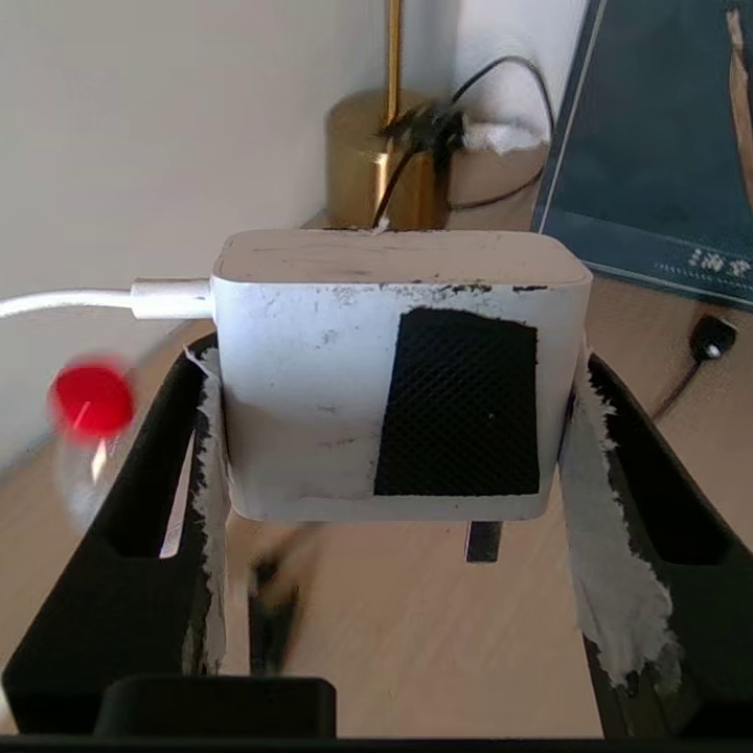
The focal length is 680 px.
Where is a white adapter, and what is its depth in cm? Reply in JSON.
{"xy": [402, 333], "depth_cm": 10.9}
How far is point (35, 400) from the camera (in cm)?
49.4
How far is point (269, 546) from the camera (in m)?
0.501
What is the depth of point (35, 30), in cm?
39.7
